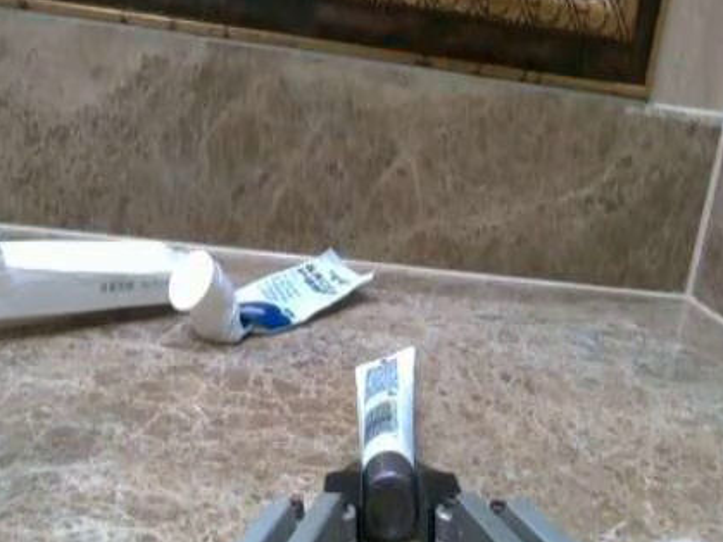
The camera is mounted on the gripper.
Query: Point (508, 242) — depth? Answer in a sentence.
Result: From the lens, point (508, 242) is about 18.7 inches away.
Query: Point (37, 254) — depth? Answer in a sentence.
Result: From the lens, point (37, 254) is about 13.2 inches away.
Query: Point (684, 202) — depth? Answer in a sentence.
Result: From the lens, point (684, 202) is about 19.1 inches away.
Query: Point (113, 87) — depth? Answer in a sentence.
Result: From the lens, point (113, 87) is about 16.6 inches away.
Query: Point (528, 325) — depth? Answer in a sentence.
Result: From the lens, point (528, 325) is about 15.8 inches away.
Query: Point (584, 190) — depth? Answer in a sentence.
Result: From the lens, point (584, 190) is about 18.7 inches away.
